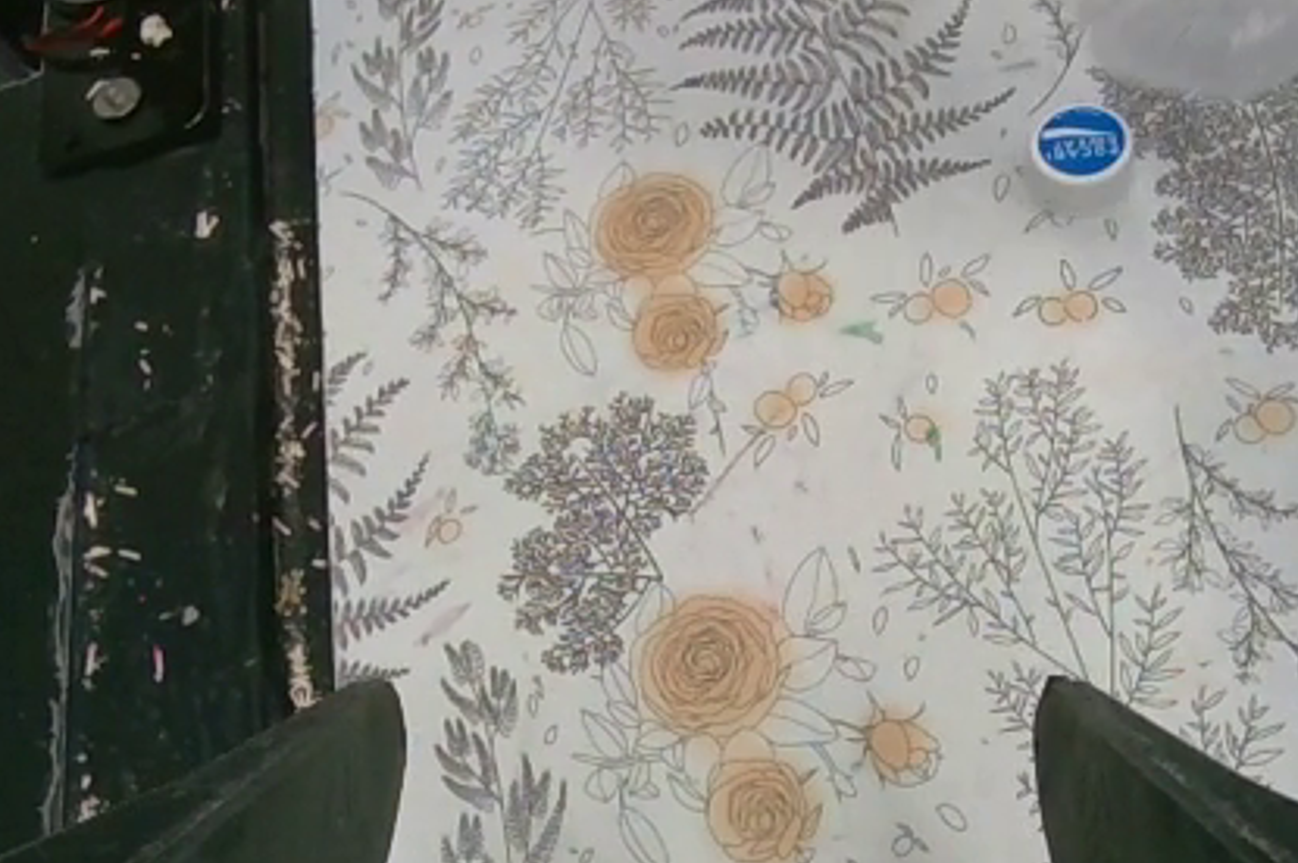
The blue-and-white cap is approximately 1.1 inches in width.
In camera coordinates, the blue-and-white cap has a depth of 13.8 inches.
